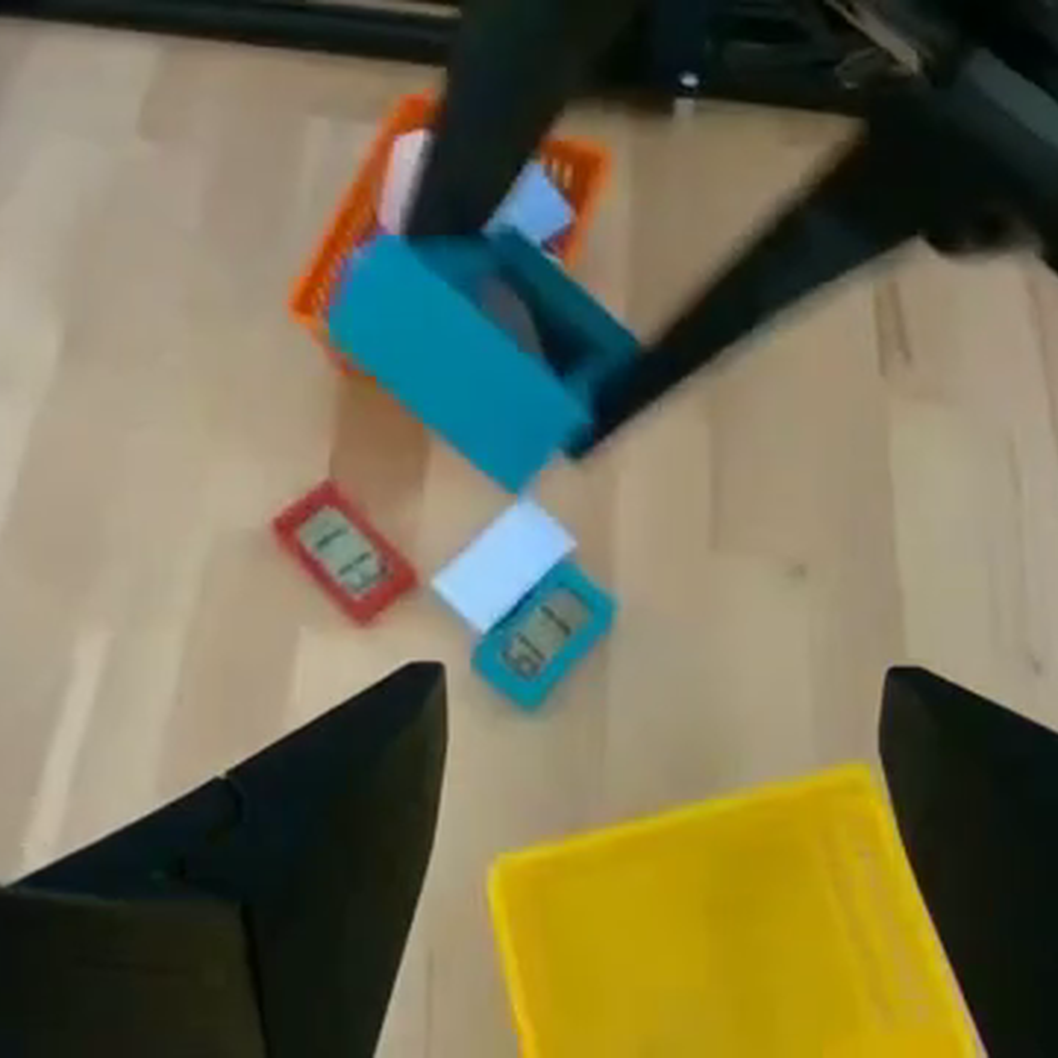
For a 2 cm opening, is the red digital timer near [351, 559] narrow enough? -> no
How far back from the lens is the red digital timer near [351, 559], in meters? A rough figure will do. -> 0.43 m
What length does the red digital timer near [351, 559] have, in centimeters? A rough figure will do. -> 7 cm
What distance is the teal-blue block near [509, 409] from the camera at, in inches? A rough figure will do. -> 5 in
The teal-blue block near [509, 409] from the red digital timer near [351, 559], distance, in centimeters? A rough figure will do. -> 32 cm
